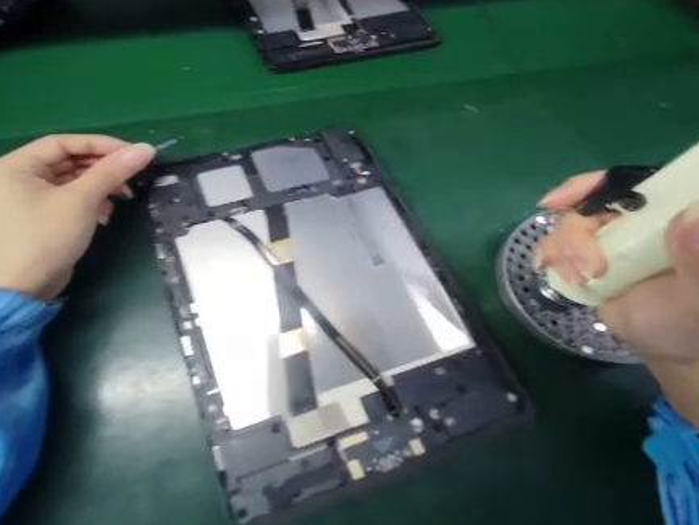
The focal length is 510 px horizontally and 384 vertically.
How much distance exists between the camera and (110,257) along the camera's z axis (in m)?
0.31

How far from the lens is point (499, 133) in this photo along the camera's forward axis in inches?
14.44

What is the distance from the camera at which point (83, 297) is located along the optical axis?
0.31 metres

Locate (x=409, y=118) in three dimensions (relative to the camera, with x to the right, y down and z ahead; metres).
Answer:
(0.046, -0.142, 0.366)

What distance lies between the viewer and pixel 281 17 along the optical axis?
375 millimetres

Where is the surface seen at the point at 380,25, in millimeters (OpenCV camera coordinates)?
(27, -262, 378)

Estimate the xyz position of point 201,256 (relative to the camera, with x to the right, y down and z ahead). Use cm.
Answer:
(-8.7, -0.7, 31.3)

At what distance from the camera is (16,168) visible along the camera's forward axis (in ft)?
0.82

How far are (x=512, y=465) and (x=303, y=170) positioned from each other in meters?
0.23

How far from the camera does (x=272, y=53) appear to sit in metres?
0.37

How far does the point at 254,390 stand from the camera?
297mm

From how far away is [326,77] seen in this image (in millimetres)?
370

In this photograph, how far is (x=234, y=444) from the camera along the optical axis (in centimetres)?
29.0
